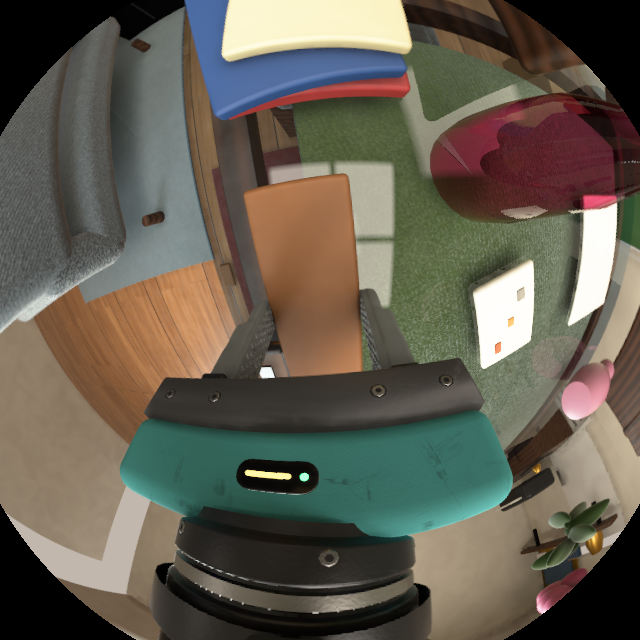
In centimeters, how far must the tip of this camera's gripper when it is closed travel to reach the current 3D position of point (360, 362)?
5.6

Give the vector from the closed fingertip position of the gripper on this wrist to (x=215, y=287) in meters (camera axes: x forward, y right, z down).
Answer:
(0.973, -0.573, -0.170)

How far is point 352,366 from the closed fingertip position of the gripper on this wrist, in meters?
0.056

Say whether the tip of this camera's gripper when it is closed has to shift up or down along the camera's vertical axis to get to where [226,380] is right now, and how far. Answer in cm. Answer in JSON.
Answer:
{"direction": "down", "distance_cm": 3.0}

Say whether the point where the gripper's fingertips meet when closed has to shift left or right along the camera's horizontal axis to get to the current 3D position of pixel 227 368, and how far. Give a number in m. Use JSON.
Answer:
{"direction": "left", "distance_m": 0.039}

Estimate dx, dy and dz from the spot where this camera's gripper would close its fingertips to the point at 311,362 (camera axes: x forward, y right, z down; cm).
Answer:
(1.6, -0.4, 4.2)

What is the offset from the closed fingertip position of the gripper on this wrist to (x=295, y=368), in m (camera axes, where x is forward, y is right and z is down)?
(0.020, -0.017, 0.047)

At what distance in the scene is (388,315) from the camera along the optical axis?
0.366 feet

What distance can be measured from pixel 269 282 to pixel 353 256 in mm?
54

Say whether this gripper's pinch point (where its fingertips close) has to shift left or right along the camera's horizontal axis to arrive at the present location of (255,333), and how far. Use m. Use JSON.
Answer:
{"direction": "left", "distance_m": 0.033}

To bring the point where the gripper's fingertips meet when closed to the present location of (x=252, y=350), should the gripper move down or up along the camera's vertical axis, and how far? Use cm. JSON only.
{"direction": "down", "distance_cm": 2.5}

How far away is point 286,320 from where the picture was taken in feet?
0.489

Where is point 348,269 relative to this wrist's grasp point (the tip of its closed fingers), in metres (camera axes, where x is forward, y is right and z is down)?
(-0.023, 0.020, -0.021)

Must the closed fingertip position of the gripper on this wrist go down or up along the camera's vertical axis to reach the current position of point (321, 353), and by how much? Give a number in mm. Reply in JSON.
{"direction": "down", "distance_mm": 34}

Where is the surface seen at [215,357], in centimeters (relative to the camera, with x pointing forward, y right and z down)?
(139.9, -71.8, 25.8)

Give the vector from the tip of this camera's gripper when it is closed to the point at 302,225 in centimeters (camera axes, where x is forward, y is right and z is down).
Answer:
(-3.6, -0.7, -4.4)

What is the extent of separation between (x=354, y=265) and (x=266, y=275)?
0.054 metres

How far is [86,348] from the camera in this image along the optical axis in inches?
59.06

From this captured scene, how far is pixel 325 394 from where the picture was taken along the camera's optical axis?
60 millimetres

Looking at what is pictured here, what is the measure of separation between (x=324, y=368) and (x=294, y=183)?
5.18 inches
